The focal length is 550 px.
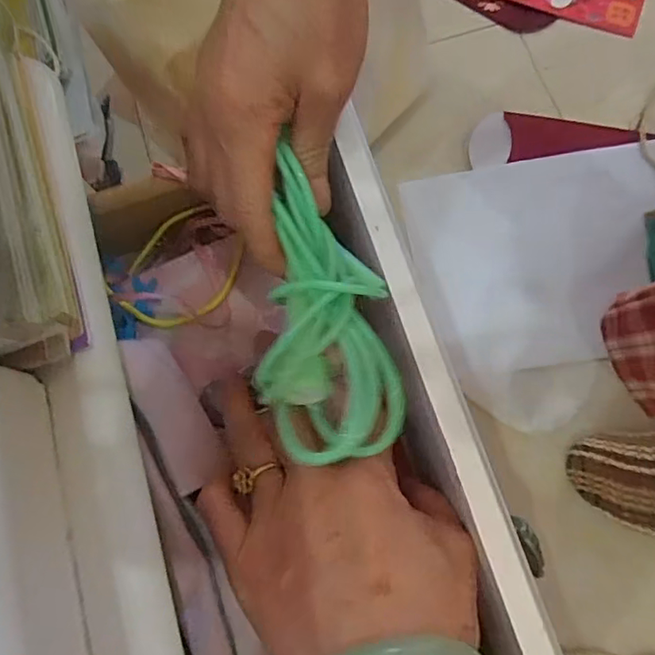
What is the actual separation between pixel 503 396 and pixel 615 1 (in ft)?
1.547

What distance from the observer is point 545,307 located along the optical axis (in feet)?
1.720

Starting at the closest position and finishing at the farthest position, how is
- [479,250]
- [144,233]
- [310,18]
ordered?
1. [310,18]
2. [144,233]
3. [479,250]

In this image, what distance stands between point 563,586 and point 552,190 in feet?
1.178

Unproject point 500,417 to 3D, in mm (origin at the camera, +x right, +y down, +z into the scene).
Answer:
(157, 81, 502)

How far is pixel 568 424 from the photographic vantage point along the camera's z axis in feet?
1.641

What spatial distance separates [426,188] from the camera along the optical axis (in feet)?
1.836

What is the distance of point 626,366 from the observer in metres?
0.402

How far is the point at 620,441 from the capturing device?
18.70 inches

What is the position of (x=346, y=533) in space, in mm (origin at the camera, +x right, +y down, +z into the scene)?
(7, 79, 214)

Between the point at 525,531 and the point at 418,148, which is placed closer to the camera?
the point at 525,531

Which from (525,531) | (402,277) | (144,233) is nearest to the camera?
(402,277)

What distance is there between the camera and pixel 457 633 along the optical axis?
0.631 ft

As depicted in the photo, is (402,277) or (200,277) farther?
(200,277)

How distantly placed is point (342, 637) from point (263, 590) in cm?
3.8

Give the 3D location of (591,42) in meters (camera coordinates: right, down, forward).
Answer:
(0.289, -0.312, 0.595)

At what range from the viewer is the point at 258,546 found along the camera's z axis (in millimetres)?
222

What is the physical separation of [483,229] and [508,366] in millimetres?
136

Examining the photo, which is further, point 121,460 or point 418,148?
point 418,148

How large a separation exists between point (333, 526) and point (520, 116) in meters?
0.502

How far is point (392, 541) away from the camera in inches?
8.35

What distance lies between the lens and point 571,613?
0.462 m

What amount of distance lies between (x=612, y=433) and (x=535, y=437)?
0.065 metres
